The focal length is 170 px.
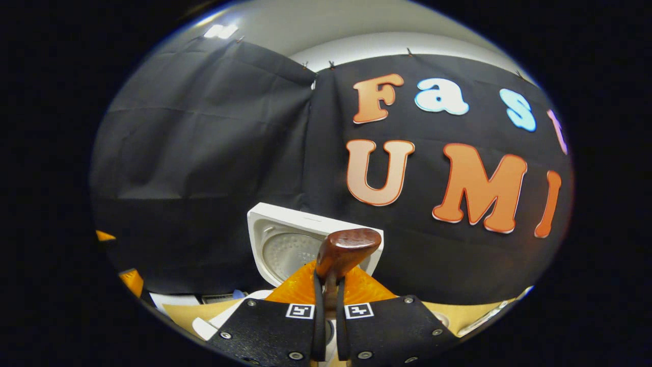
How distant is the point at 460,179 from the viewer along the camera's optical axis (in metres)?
0.432

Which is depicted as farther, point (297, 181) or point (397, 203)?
point (297, 181)

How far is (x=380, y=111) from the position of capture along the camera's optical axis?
0.633m

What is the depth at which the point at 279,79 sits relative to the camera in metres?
0.819

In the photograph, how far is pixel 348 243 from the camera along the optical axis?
0.078 m

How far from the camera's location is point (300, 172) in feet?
3.019

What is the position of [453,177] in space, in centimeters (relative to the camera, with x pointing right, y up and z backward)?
(44.3, 3.6, -45.1)

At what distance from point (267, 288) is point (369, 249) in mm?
1406

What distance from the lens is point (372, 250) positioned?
0.257 ft

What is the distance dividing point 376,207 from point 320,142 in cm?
47.2

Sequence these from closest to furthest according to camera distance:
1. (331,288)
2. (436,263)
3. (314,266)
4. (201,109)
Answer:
1. (331,288)
2. (314,266)
3. (436,263)
4. (201,109)

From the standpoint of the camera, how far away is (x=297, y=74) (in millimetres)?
878

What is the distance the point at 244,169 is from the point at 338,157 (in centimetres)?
53.5

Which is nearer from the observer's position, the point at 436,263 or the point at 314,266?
the point at 314,266

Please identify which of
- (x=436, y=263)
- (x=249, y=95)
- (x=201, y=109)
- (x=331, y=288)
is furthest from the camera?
(x=249, y=95)

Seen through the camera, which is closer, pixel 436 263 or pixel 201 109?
pixel 436 263

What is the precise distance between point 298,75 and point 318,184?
90.1cm

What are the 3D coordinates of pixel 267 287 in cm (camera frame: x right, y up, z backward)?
(-49.3, -93.8, -102.2)

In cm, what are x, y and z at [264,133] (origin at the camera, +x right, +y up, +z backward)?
(-37.4, 35.5, -85.8)

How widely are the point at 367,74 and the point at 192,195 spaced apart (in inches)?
44.96

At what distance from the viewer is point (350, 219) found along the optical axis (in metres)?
0.725

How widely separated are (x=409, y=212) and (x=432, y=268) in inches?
11.37

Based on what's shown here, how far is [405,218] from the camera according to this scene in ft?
1.852
